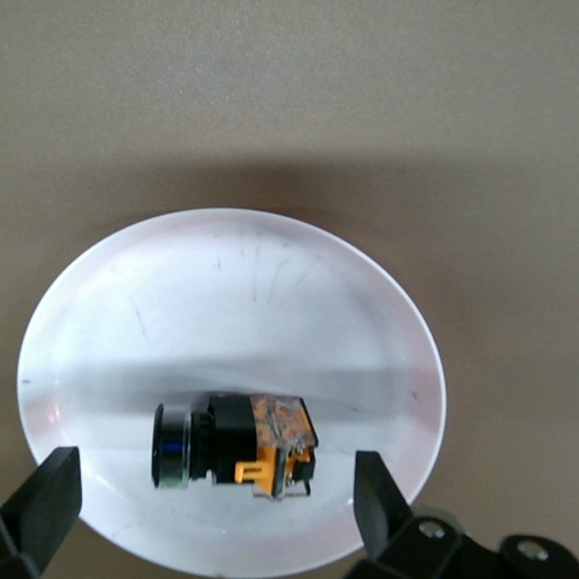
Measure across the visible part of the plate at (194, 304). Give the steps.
Physical size ~ 18.2 cm
Edges: (18, 393), (444, 393)
Size in pixels = 444 - 18 = 426 px
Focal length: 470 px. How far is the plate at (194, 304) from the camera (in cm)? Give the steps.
Depth = focal length * physical size / size in pixels = 470 * 18.2 / 426 = 20.1 cm
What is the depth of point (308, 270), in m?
0.196
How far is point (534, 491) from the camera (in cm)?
22.9
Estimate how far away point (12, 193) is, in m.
0.194
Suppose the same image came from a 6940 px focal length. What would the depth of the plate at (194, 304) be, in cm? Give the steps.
Depth = focal length * physical size / size in pixels = 6940 * 18.2 / 426 = 296.5 cm
